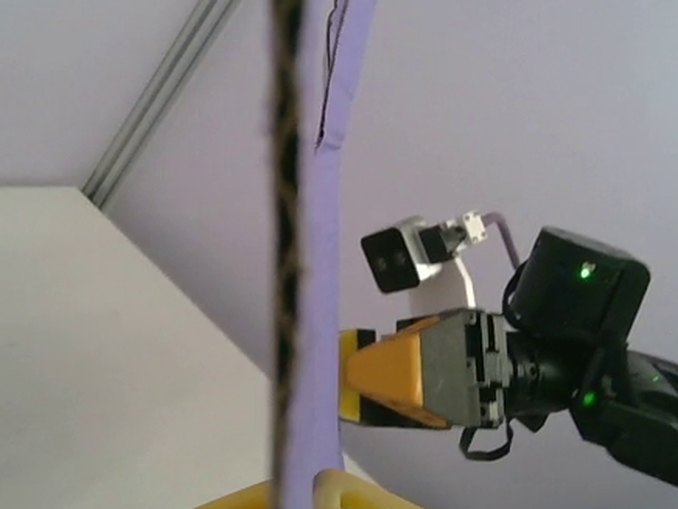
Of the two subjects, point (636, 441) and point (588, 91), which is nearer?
point (636, 441)

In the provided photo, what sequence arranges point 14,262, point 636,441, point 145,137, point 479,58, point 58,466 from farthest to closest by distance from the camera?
point 145,137 → point 479,58 → point 14,262 → point 58,466 → point 636,441

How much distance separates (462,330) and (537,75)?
48.1 centimetres

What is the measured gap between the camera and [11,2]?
574 millimetres

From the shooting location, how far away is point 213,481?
57.9 centimetres

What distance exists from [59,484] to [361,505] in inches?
18.27

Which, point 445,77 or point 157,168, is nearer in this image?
point 445,77

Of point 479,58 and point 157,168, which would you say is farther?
point 157,168

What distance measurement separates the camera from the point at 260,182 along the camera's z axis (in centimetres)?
83.8

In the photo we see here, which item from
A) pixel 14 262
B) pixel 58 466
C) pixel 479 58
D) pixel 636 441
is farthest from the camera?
pixel 479 58

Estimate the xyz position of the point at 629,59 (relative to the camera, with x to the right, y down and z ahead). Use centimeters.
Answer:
(30.8, -20.6, 68.0)

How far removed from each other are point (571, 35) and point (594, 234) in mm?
221

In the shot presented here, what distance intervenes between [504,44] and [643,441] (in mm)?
490

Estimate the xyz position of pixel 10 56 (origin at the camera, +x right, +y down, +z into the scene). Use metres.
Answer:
(-0.343, -0.206, 0.617)

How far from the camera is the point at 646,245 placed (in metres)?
0.70

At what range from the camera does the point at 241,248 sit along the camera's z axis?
85.9cm

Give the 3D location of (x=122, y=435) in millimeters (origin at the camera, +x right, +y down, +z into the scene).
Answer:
(-202, 168, 546)

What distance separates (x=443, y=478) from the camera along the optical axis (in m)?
0.81

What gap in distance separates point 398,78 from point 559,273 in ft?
1.50

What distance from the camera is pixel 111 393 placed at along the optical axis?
0.58 metres

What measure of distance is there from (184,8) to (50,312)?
42.9cm

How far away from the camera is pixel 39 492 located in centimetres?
44.1

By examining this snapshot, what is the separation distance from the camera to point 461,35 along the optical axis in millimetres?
723
